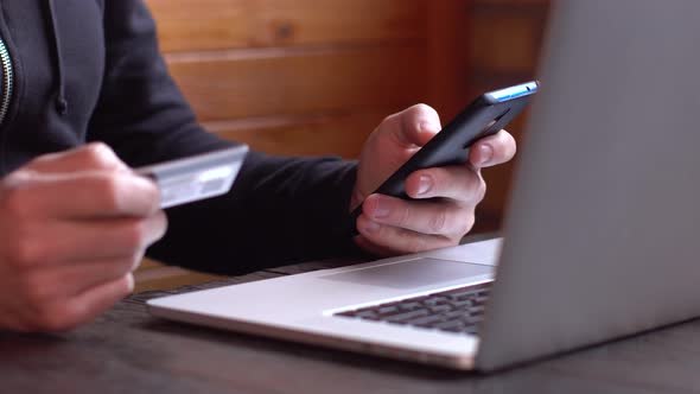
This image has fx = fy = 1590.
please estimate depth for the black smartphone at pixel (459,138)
96.5 cm

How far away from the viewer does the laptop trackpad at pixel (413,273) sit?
95.1 cm

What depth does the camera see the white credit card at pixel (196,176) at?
78.0 cm

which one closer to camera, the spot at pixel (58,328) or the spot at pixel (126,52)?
the spot at pixel (58,328)

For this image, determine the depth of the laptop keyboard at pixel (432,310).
82.4 cm

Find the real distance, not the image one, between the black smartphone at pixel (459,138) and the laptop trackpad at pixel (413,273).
8.8 cm

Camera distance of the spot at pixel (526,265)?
72.9 cm

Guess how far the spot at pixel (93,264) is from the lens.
80.9 cm

